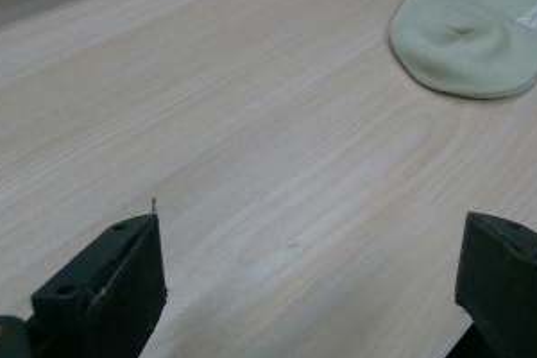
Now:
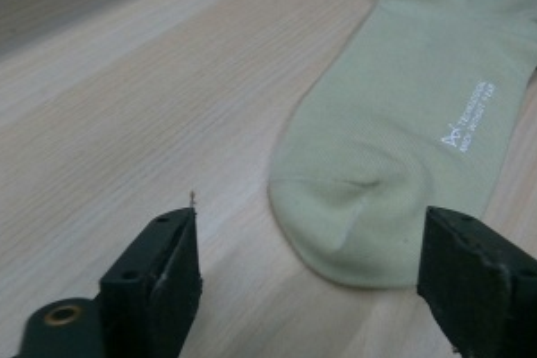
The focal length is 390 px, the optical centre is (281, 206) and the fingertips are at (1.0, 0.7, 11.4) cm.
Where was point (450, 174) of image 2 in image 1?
[522, 36]
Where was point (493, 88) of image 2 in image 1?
out of view
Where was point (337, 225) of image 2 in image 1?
[440, 53]
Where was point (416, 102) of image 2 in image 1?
out of view
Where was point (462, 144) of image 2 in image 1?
[532, 23]
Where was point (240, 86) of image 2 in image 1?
out of view
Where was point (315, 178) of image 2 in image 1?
[426, 26]
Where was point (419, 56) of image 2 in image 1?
out of view
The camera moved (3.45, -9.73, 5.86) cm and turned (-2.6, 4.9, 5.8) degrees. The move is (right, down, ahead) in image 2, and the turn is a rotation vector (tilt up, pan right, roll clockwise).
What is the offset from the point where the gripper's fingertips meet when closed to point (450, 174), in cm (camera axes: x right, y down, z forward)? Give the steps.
In image 1: (522, 36)
Lens distortion: small
Corrected for the turn = (522, 36) rotated by (2.6, -4.9, -5.8) degrees = (464, 1)
Shift in y = 1 - 174 = -173 px
Pixels from centre = 1 - 206 = -205 px
Depth = (focal length · move down - pixels from centre · move ahead) / shift = (390 · (-9.73) - (-205) · 5.86) / (-173) = (-3794.7 - (-1201.3)) / (-173) = -2593.4 / (-173) = 15.0 cm
Right of the camera = (x - centre x) · depth / focal length = (450 - 281) · 15.0 / 390 = 6.5 cm
Down from the camera = (y - centre y) · depth / focal length = (174 - 206) · 15.0 / 390 = -1.2 cm
Offset = (right, down, depth) - fingertips = (6.5, -1.2, 15.0) - (1.0, 0.7, 11.4) = (5.5, -1.9, 3.6) cm
If I closed now, would that point be between the fingertips? no
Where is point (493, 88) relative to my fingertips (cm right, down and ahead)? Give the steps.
In image 1: out of view, so can't triangulate
Depth by eye ≈ 17.8 cm
Right of the camera = (x - centre x) · depth / focal length = (493 - 281) · 17.8 / 390 = 9.7 cm
Down from the camera = (y - centre y) · depth / focal length = (88 - 206) · 17.8 / 390 = -5.4 cm
Offset = (right, down, depth) - fingertips = (9.7, -5.4, 17.8) - (1.0, 0.7, 11.4) = (8.7, -6.1, 6.4) cm
If I closed now, would that point be between the fingertips? no
